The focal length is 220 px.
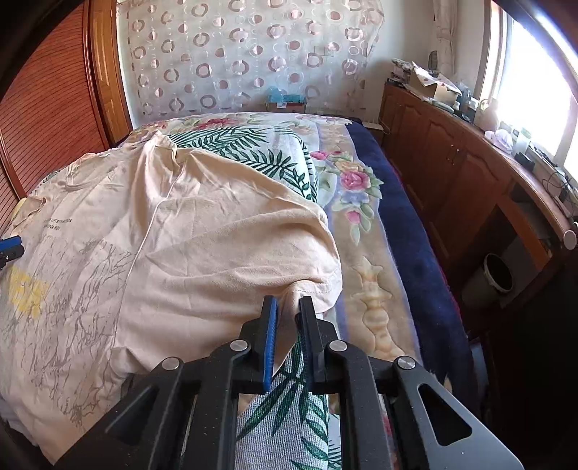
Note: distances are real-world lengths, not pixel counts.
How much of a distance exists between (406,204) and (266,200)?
0.644m

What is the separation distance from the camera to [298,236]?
6.98 inches

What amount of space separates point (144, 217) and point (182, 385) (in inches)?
7.81

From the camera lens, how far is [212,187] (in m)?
0.232

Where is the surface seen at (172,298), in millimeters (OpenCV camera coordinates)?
(-82, 36, 143)

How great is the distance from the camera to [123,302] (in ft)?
0.458

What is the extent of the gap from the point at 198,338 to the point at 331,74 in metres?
2.045

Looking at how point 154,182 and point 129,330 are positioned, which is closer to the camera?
point 129,330

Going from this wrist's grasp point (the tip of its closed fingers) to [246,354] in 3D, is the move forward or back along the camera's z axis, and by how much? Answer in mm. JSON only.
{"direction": "back", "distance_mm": 54}

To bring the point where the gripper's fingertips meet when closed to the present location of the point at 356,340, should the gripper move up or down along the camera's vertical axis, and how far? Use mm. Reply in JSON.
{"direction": "down", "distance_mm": 144}

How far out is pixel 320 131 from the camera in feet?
3.303

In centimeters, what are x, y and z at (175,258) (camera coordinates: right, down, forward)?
(-9.0, 0.9, 16.6)

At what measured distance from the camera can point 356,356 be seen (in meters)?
0.073

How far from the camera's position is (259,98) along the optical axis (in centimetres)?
162.5

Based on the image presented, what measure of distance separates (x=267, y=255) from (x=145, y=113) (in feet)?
7.933

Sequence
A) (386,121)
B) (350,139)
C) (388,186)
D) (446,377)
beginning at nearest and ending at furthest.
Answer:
(446,377)
(388,186)
(350,139)
(386,121)

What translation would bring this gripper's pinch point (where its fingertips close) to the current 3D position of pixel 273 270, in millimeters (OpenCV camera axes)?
(-10, -20, 24)

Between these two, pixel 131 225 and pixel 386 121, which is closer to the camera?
pixel 131 225

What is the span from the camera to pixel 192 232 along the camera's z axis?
185mm

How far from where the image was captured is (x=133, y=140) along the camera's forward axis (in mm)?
959

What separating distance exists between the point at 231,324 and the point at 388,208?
65.8 centimetres

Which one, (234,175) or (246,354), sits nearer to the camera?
(246,354)

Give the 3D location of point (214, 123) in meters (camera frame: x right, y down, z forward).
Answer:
(-0.410, -0.700, 1.074)

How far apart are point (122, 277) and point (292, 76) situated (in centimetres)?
199.0

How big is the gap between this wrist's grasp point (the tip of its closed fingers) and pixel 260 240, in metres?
0.067

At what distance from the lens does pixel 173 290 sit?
146 millimetres

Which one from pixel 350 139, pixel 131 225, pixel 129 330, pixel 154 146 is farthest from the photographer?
pixel 350 139
